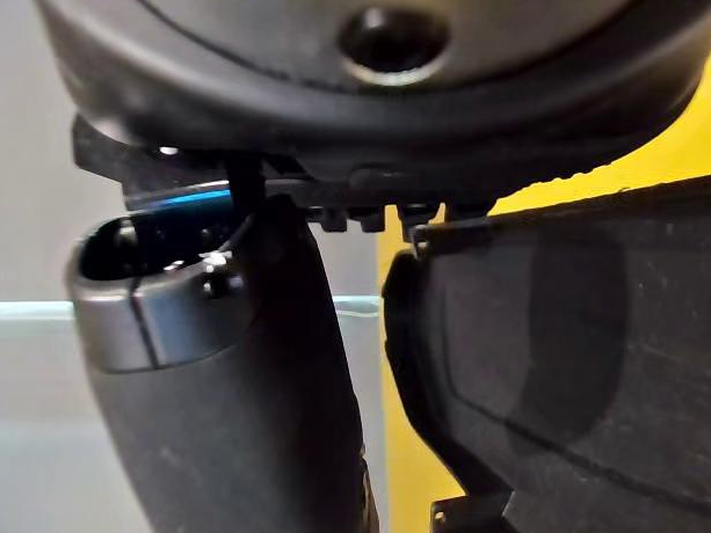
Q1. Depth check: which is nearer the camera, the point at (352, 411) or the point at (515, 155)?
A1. the point at (515, 155)

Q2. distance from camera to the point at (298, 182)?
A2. 7.1 centimeters

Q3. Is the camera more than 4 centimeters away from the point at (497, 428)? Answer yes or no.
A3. yes

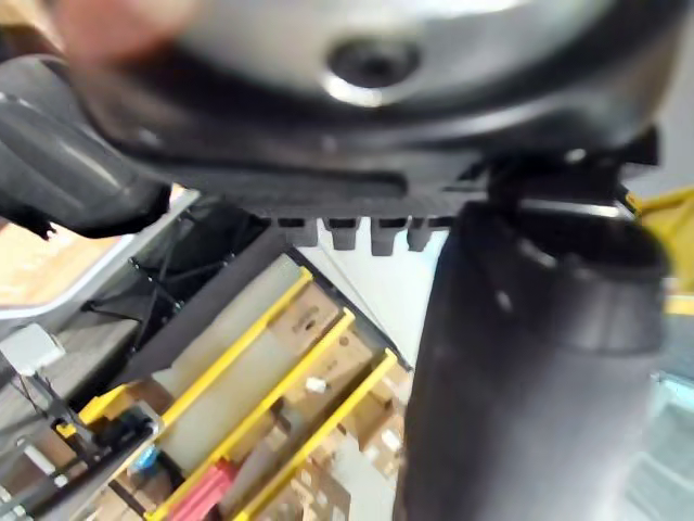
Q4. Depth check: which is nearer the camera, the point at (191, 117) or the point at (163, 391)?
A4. the point at (191, 117)

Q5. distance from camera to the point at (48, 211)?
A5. 33.5 centimeters

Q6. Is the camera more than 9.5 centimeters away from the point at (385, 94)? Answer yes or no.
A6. no

